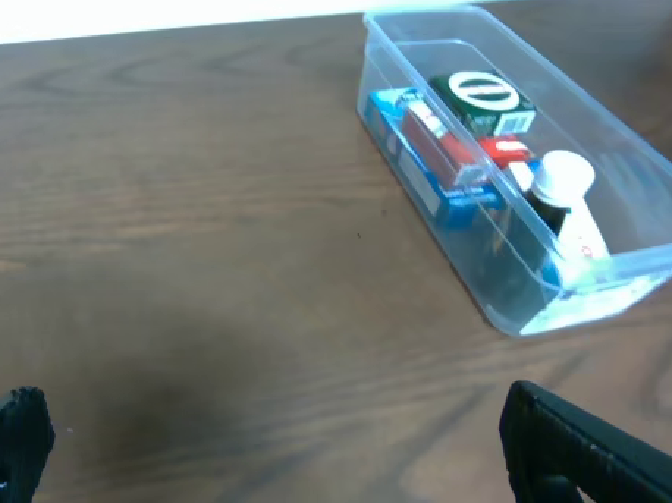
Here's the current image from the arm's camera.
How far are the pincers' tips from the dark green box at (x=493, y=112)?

35 centimetres

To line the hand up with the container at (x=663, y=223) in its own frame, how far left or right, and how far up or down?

right: 27 centimetres; down: 6 centimetres

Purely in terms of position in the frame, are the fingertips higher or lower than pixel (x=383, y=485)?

higher

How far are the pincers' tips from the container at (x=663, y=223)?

36 centimetres

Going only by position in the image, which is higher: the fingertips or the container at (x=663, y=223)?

the container at (x=663, y=223)

